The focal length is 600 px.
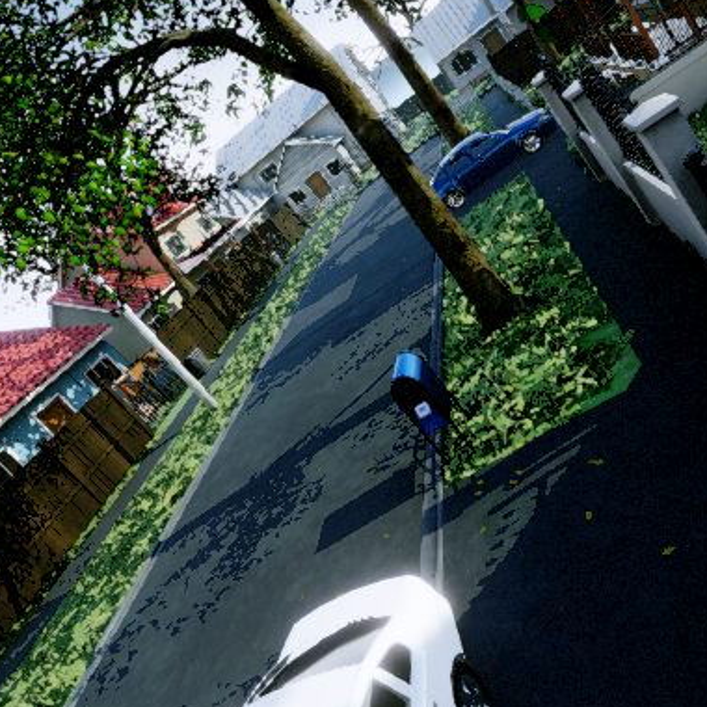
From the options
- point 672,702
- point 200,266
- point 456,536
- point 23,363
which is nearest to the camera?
point 672,702

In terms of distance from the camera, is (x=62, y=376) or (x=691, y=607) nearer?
(x=691, y=607)

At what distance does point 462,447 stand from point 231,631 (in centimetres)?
399

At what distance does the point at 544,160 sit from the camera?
16.1 meters

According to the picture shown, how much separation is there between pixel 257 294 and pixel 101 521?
17.4 m

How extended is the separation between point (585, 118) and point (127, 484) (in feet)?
51.2

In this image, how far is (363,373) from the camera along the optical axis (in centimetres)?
1278

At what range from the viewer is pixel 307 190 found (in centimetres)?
4792

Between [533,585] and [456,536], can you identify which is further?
[456,536]

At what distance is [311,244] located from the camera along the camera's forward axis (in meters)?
34.7

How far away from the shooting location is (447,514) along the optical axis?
7.32 metres

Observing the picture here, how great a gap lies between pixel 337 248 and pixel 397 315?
47.3 ft

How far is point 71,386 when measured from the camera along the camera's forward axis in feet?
81.1

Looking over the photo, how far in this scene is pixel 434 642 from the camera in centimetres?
479

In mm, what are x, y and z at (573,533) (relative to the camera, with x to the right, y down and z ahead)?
(2027, 1628, 5758)

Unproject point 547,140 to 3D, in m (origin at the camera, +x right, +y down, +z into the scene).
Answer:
(5.83, -6.46, 17.61)

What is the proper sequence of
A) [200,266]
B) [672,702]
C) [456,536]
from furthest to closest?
[200,266] > [456,536] > [672,702]

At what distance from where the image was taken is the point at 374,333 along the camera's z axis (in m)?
14.3

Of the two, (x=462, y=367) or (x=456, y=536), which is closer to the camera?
(x=456, y=536)

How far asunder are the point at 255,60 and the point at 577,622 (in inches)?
332

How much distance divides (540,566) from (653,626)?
1223mm

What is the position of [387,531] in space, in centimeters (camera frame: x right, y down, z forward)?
(42, 222, 784)

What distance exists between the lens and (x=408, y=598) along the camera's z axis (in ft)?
16.7
